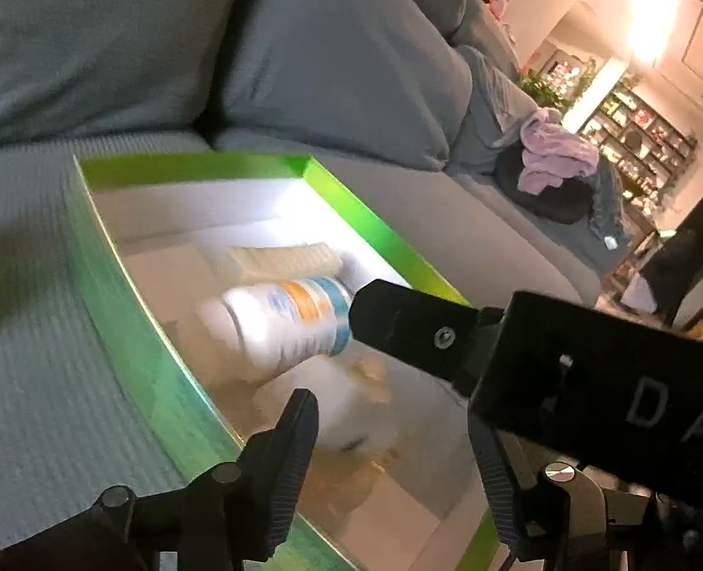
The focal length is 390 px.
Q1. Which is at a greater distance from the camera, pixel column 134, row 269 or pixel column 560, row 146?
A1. pixel column 560, row 146

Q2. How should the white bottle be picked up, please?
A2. Gently, gripping around its sides.

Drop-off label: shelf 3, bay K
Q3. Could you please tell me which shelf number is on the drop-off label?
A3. The drop-off label says shelf 3.

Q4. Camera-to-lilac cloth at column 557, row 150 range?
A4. 115.1 centimeters

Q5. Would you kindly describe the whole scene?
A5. An open box with green sides and a white interior rests on a grey couch, with a white bottle and some pale objects inside it. Black gripper parts fill much of the foreground. In the background there are cushions, a pinkish-purple cloth, and shelves filled with small items under a bright light.

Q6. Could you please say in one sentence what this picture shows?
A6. A black robotic gripper is held over an open green-edged box containing a white bottle and a few pale items, on a grey couch.

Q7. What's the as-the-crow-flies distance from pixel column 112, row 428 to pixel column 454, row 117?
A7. 84.8 centimeters

